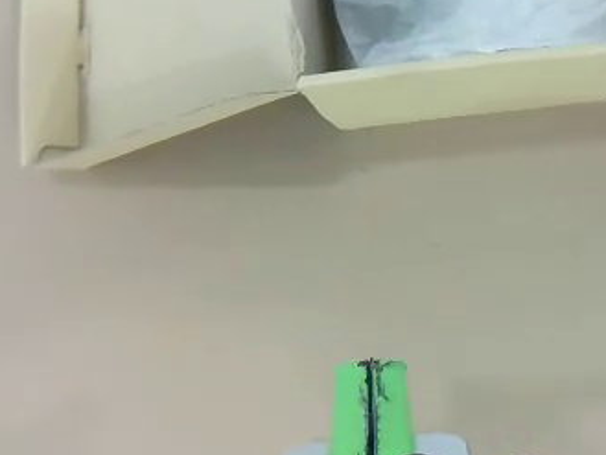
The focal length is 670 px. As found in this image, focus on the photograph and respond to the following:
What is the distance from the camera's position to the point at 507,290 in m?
0.381

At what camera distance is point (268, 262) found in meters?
0.412

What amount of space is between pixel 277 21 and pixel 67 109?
0.687 feet

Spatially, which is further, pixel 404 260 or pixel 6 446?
pixel 6 446

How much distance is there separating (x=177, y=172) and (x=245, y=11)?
0.146 metres

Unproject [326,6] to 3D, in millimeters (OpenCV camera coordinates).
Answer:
(12, -122, 359)

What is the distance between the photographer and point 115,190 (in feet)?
1.432

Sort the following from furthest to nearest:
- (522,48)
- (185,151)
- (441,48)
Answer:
(185,151) → (441,48) → (522,48)

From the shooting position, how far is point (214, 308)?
419 millimetres

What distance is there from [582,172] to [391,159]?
4.54 inches

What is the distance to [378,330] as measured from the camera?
396mm

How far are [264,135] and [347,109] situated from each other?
0.091m

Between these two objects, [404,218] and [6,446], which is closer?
[404,218]

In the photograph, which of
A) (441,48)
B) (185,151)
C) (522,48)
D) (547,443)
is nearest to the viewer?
(522,48)

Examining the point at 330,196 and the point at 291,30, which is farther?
the point at 330,196

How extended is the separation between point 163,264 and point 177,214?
3.3 cm

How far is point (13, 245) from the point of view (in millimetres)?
455

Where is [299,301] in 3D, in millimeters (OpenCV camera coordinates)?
(-3, 45, 407)

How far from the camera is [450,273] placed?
0.388m

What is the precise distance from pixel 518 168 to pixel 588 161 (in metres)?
0.043

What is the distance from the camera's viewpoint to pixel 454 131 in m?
0.390

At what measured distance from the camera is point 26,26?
16.18 inches

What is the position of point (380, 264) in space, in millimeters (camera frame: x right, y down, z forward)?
(45, 22, 397)
